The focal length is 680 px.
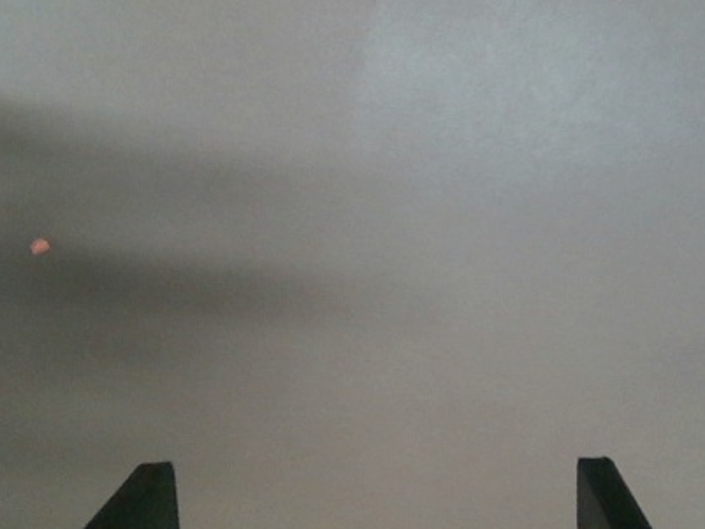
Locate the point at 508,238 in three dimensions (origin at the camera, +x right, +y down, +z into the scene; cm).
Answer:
(11.3, -1.9, 48.3)

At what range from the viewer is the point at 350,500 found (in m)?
0.530

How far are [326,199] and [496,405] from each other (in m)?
0.200

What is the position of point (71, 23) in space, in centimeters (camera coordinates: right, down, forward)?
(-18.5, -15.9, 45.8)

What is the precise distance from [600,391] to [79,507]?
0.398 meters

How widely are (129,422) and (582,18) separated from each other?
1.423 ft

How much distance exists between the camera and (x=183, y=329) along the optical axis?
1.650 ft

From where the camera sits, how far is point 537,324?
497 millimetres

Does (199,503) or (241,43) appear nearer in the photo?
(241,43)

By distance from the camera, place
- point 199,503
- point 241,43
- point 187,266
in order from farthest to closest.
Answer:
1. point 199,503
2. point 187,266
3. point 241,43

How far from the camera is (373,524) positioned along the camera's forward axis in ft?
1.752

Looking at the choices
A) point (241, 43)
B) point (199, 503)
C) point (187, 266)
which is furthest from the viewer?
point (199, 503)

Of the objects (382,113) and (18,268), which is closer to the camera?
(382,113)

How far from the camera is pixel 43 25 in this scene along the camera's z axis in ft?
1.505

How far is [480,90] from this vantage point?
460 millimetres

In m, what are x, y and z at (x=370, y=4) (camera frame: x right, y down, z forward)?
(0.012, -0.176, 0.450)

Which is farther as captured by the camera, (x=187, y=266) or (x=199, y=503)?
(x=199, y=503)

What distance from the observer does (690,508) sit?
52.8cm

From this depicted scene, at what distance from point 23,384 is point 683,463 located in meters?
0.498

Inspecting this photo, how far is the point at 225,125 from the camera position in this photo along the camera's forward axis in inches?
18.52

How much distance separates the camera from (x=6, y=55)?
0.464m

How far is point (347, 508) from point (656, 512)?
0.245 m

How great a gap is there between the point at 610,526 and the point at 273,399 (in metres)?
0.410
